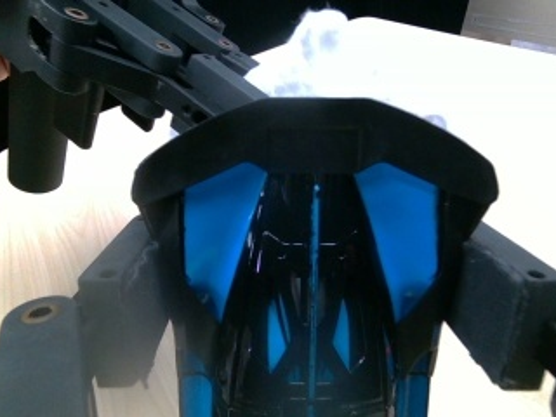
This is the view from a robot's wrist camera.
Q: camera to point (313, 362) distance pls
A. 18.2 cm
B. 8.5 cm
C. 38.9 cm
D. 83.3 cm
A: B.
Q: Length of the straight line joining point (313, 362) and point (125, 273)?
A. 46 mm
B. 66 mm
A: A.
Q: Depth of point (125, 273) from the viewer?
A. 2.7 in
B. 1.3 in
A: A.
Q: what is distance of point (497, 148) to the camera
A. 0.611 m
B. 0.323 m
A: B.
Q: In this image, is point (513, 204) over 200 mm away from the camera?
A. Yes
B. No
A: A.
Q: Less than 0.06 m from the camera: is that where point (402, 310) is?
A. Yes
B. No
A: B.
